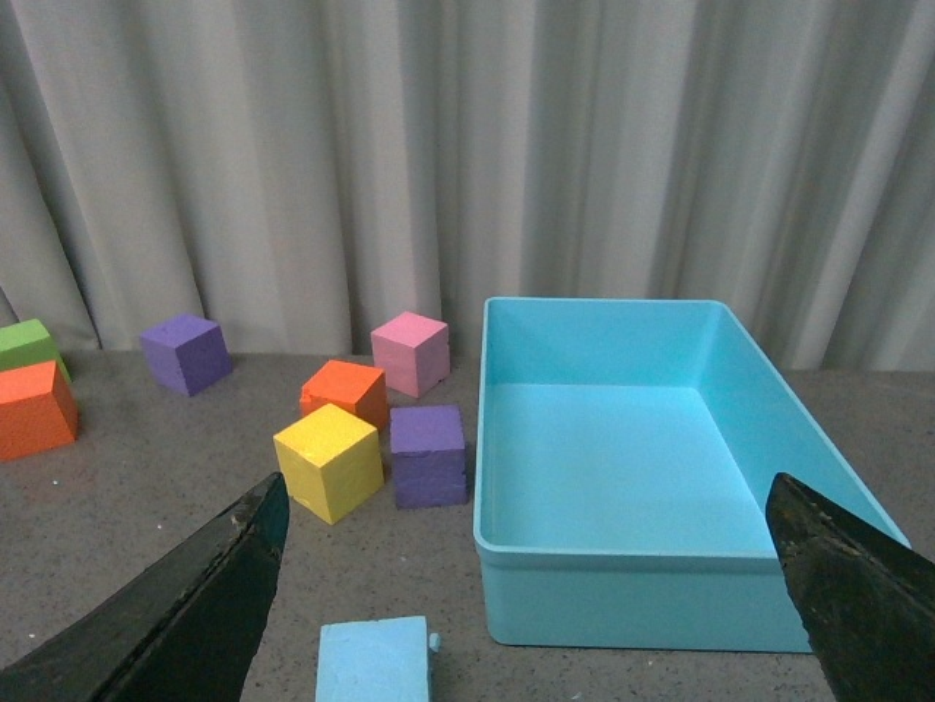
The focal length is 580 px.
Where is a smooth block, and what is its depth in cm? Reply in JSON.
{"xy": [411, 344], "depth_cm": 59.1}
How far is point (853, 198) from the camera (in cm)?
59.1
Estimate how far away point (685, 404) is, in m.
0.600
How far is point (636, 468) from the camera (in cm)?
51.4
